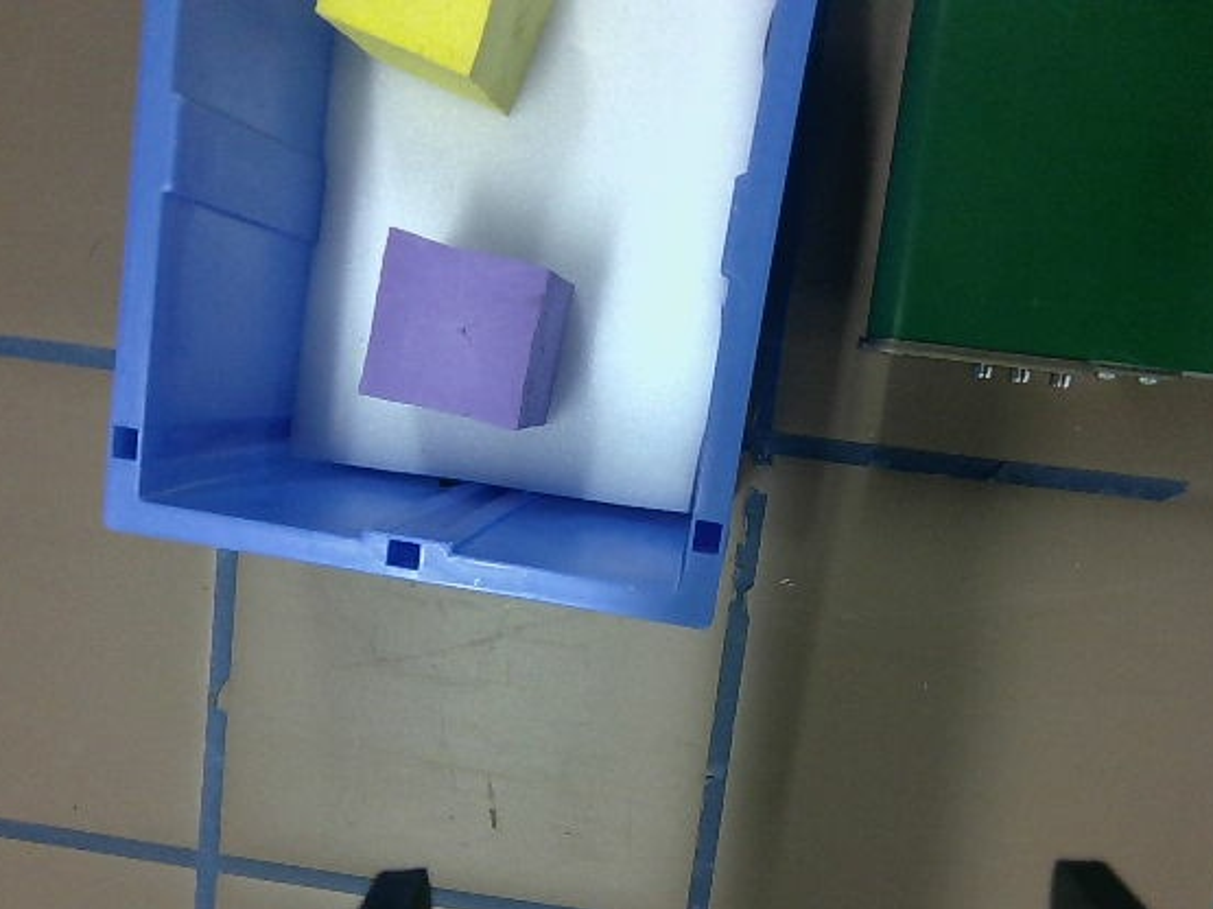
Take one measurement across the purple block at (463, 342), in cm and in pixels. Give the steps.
Actual size ~ 5.7 cm
Edges: (447, 411), (484, 254)
Apparent size = sqrt((484 - 447)**2 + (411 - 254)**2) = 161 px
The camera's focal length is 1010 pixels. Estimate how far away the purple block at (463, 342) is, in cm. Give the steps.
Distance from the camera = focal length * actual size / apparent size = 1010 * 5.7 / 161 = 35.8 cm
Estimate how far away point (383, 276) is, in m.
0.361
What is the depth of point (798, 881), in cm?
47.9
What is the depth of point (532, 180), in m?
0.412
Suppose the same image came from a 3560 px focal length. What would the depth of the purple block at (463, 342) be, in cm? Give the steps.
Distance from the camera = focal length * actual size / apparent size = 3560 * 5.7 / 161 = 126.0 cm
